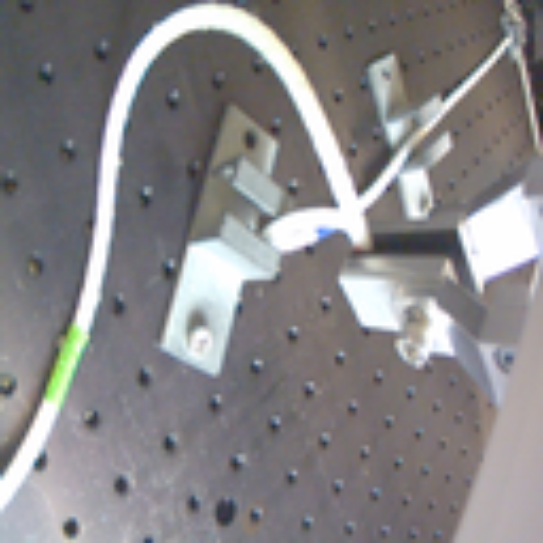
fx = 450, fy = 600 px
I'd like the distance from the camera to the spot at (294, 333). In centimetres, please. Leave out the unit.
22.2
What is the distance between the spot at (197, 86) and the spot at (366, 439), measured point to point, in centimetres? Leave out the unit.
17.3
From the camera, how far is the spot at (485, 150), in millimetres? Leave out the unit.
354
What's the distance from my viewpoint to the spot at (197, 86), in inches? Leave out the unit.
7.5
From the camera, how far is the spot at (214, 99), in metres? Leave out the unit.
0.197
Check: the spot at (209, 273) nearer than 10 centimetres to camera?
Nope.
